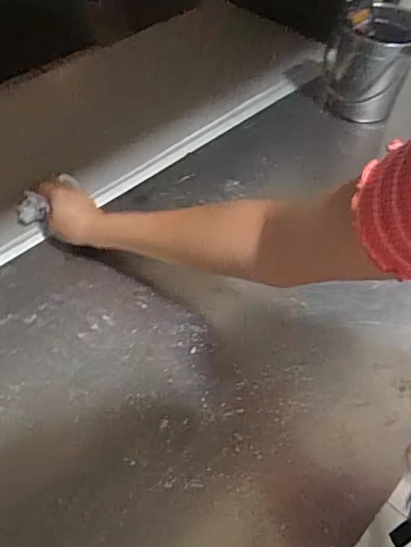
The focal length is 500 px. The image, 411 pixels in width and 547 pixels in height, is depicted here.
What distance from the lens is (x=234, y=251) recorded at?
1.514ft

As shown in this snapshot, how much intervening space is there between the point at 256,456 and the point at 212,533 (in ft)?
0.263

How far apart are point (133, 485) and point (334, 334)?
273 millimetres

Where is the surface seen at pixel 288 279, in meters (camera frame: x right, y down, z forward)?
(0.074, 0.007, 0.450)

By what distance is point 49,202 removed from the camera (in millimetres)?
605

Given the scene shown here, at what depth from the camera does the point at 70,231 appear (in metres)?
0.591

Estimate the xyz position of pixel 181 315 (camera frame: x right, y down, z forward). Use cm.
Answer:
(-2.7, 5.0, 57.3)

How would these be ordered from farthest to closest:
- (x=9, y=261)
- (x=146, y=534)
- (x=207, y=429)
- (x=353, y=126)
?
1. (x=353, y=126)
2. (x=9, y=261)
3. (x=207, y=429)
4. (x=146, y=534)

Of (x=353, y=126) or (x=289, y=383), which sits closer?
(x=289, y=383)

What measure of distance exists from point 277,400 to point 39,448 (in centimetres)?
23.6

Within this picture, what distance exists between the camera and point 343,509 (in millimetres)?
440

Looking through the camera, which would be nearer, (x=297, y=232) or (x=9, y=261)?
(x=297, y=232)

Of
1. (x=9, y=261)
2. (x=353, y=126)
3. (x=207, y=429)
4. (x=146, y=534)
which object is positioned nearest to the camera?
(x=146, y=534)

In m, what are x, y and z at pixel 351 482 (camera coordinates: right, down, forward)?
(0.135, 0.194, 0.456)

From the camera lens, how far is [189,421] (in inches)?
19.10

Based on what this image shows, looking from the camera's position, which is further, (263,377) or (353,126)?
(353,126)

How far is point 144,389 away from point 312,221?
9.26 inches

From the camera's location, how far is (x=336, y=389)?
20.35 inches

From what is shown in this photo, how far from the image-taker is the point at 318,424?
492 mm

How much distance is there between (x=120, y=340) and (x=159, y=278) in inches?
3.88

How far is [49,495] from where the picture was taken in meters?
0.429

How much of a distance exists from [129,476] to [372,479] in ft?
0.735

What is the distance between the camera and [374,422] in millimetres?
495
